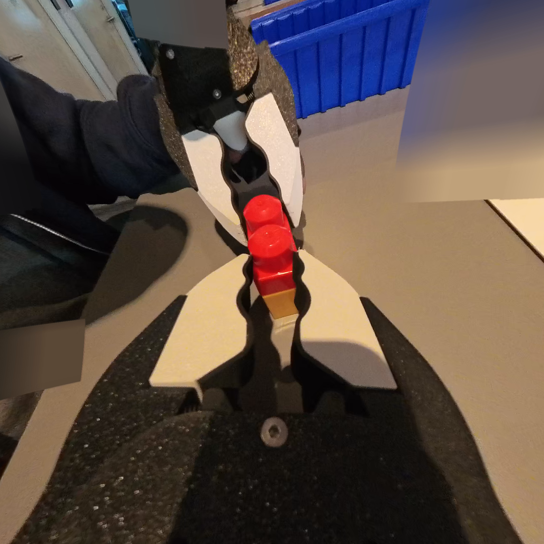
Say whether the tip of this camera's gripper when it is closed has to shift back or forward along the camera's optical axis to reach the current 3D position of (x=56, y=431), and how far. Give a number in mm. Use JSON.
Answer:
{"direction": "forward", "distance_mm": 30}

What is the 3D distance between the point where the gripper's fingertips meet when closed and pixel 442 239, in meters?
0.155

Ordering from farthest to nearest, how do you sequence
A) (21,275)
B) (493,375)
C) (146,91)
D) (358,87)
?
(358,87) > (146,91) > (21,275) > (493,375)

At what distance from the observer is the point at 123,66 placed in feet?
9.287

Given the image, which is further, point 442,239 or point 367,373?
point 442,239

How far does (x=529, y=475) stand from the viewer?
110 millimetres

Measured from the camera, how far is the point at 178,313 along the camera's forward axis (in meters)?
0.085

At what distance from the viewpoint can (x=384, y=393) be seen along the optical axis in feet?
0.206

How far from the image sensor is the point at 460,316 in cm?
15.8

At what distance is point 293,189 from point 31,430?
0.277 metres

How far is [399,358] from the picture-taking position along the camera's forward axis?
7.2cm

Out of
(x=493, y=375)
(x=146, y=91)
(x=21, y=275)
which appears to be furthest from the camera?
(x=146, y=91)

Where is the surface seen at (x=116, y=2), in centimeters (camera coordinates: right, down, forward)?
(-214.6, -372.9, 315.7)

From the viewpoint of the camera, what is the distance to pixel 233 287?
10.0cm

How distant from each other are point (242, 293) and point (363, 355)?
0.171 ft

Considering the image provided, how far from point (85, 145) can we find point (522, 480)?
490 millimetres

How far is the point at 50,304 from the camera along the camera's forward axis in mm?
228

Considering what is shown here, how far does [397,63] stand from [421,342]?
1.366 ft

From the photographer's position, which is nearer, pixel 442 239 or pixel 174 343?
pixel 174 343

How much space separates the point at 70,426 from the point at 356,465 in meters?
0.229

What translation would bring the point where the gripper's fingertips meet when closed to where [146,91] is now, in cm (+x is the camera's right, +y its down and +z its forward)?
(-13.4, -18.4, 9.8)

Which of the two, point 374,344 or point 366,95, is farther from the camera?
point 366,95

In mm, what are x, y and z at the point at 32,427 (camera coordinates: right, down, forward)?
(-190, 123, 181)

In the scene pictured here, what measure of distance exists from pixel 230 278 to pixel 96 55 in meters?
3.622

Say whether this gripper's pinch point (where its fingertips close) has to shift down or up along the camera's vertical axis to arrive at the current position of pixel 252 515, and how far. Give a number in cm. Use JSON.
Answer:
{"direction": "down", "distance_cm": 5.0}

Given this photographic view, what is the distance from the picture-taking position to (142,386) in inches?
2.43

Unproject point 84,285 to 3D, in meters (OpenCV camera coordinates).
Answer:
(-0.215, 0.015, 0.262)
